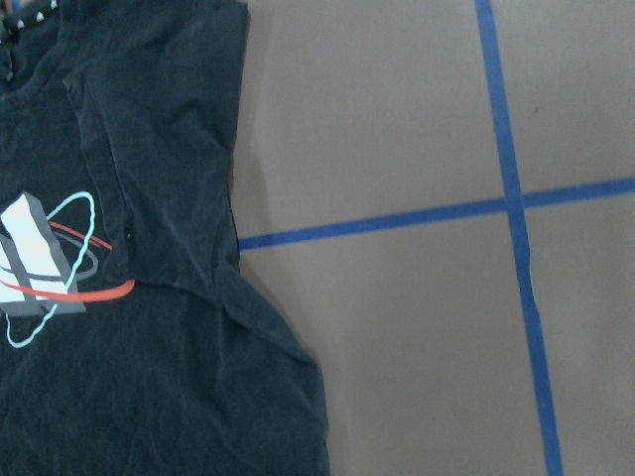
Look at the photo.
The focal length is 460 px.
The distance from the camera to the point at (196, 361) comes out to 35.5 centimetres.
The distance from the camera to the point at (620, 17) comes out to 27.7 centimetres.
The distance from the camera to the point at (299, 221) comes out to 33.9 centimetres.
